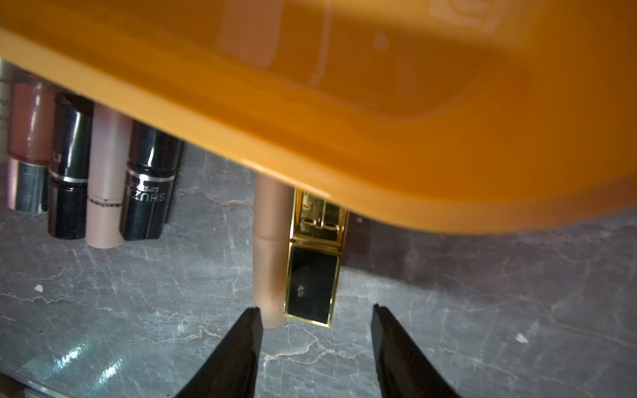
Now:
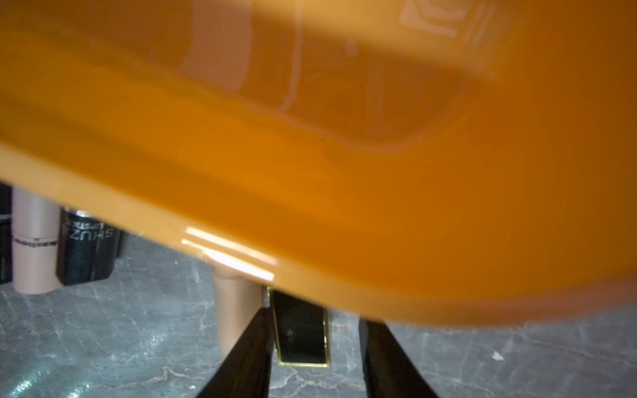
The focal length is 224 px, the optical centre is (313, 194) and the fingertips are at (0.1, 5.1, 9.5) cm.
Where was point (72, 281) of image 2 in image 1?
[132, 237]
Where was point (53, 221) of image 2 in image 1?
[120, 185]
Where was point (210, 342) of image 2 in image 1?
[241, 305]
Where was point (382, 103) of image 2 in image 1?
[409, 82]
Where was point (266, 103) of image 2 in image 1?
[295, 79]
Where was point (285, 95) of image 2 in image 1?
[313, 72]
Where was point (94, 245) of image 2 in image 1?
[150, 206]
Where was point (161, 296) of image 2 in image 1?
[200, 259]
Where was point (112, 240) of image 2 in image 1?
[163, 205]
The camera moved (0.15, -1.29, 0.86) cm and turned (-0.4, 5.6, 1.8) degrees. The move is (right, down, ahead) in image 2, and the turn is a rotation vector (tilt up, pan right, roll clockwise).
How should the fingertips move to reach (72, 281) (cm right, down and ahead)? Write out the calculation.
Match in image 1: (132, 237)
Lens distortion: small
Corrected for the turn = (132, 237) rotated by (0.4, -5.6, -1.8) degrees = (95, 246)
Disparity in y = 246 - 281 = -35 px
Pixels from centre = 246 - 194 = 52 px
Depth = (focal length * move down - pixels from centre * move ahead) / disparity = (224 * (-1.29) - 52 * 0.86) / (-35) = (-288.96 - 44.72) / (-35) = -333.68 / (-35) = 9.5 cm
Right of the camera ≈ -10.3 cm
Down from the camera ≈ 3.5 cm
From the fingertips = (right, down, depth) - fingertips = (-10.3, 3.5, 9.5) - (0.1, 5.1, 9.5) = (-10.4, -1.6, 0.0) cm
Between the fingers? no
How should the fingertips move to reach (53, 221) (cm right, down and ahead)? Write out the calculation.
Match in image 1: (120, 185)
Lens distortion: small
Corrected for the turn = (120, 185) rotated by (0.4, -5.6, -1.8) degrees = (78, 190)
Disparity in y = 190 - 221 = -31 px
Pixels from centre = 190 - 194 = -4 px
Depth = (focal length * move down - pixels from centre * move ahead) / disparity = (224 * (-1.29) - (-4) * 0.86) / (-31) = (-288.96 - (-3.44)) / (-31) = -285.52 / (-31) = 9.2 cm
Right of the camera = (x - centre x) * depth / focal length = (53 - 313) * 9.2 / 224 = -10.7 cm
Down from the camera = (y - centre y) * depth / focal length = (221 - 194) * 9.2 / 224 = 1.1 cm
From the fingertips = (right, down, depth) - fingertips = (-10.7, 1.1, 9.2) - (0.1, 5.1, 9.5) = (-10.8, -4.0, -0.3) cm
Between the fingers? no
